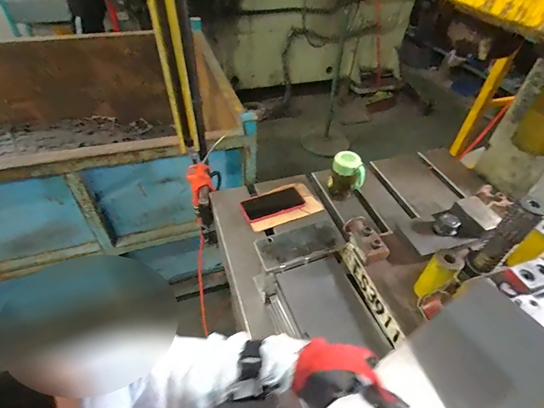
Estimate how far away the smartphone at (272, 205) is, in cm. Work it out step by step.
Edge pixels: (244, 211), (301, 195)
Real span across the view ≈ 15.3 cm
Apparent span = √((301 − 244)² + (211 − 195)²) = 59 px
Focal length ≈ 320 px
Distance from the camera = focal length × real span ÷ apparent span = 320 × 15.3 ÷ 59 = 83.0 cm
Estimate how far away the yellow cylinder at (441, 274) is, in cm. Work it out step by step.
Edge pixels: (456, 252), (418, 298)
Real span across the view ≈ 9.3 cm
Apparent span = √((456 − 418)² + (298 − 252)²) = 60 px
Distance from the camera = focal length × real span ÷ apparent span = 320 × 9.3 ÷ 60 = 49.6 cm
